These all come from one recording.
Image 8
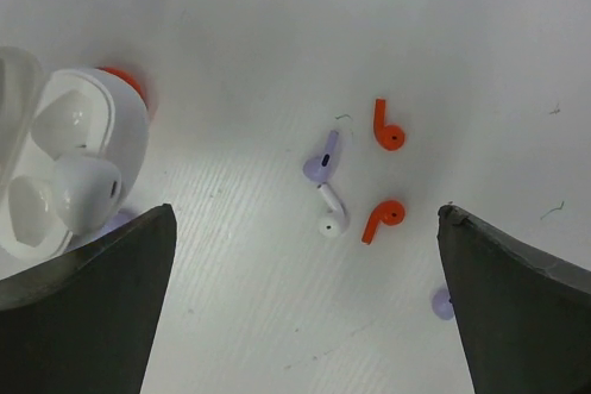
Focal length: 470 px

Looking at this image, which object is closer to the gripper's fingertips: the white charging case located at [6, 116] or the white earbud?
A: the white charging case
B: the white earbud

A

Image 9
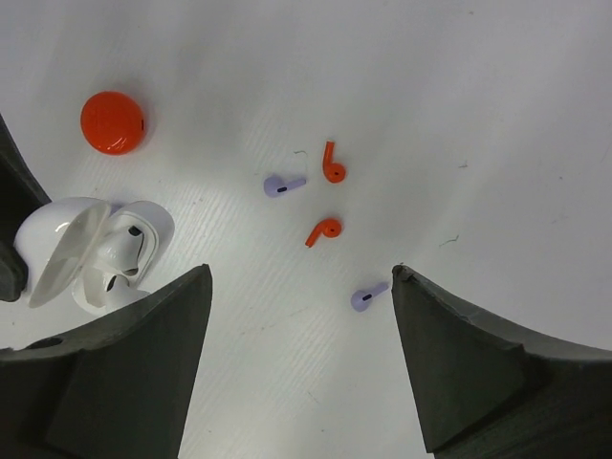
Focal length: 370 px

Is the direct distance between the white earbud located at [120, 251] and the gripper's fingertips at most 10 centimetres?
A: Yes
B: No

A

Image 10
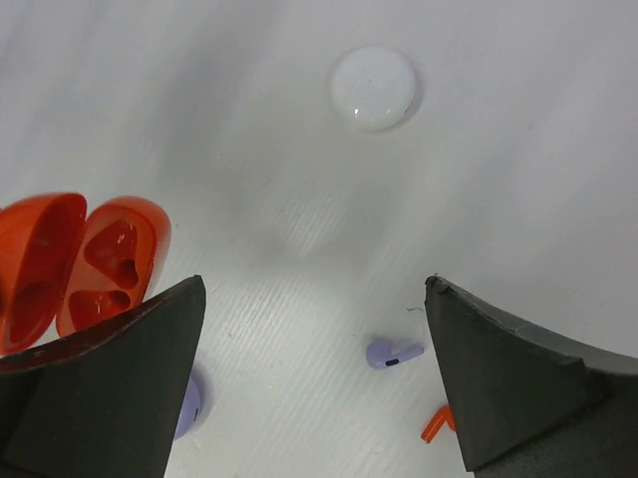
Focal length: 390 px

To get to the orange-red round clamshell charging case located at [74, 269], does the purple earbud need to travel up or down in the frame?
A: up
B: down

A

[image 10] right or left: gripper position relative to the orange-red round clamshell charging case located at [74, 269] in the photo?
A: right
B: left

A

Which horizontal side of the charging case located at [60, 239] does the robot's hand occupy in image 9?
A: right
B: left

A

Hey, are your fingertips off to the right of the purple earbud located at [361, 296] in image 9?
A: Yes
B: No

B

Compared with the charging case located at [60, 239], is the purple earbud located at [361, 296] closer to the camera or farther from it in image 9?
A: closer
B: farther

B

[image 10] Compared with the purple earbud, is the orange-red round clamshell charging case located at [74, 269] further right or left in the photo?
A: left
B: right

A

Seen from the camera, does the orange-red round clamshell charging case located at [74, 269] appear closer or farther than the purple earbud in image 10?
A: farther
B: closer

B

